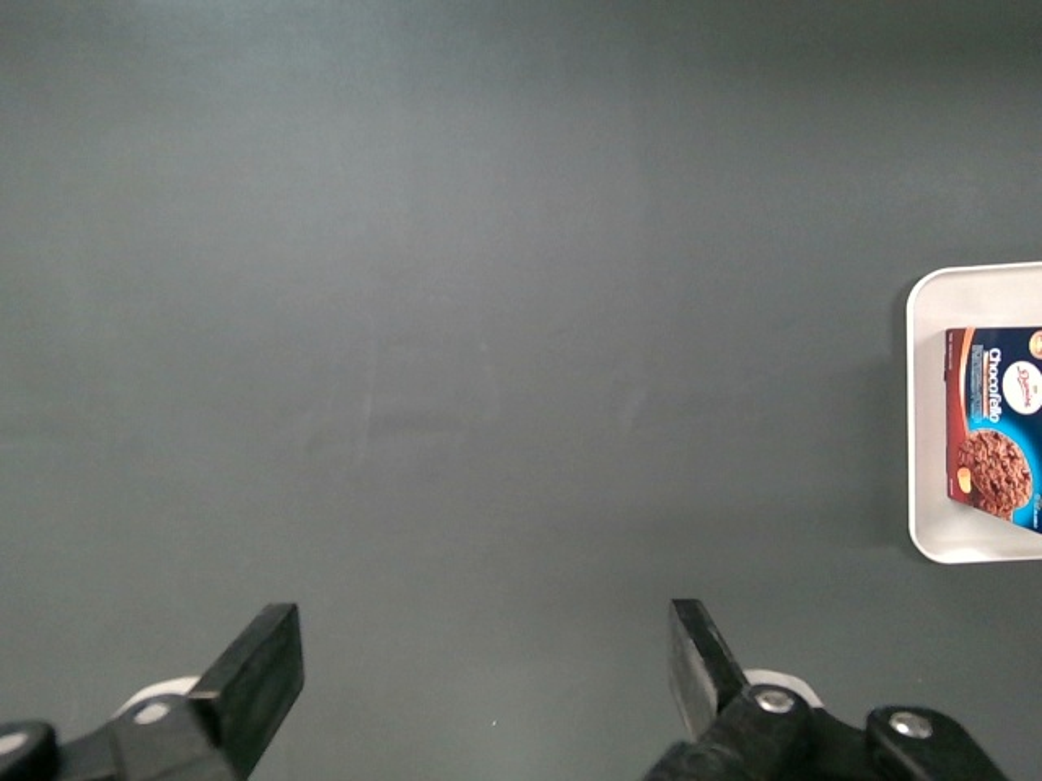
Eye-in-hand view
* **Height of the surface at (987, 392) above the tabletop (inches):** 2.0
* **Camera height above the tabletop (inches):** 22.7
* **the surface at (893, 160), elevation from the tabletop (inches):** 0.0
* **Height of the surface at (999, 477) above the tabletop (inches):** 2.5
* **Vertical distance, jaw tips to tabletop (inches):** 16.5
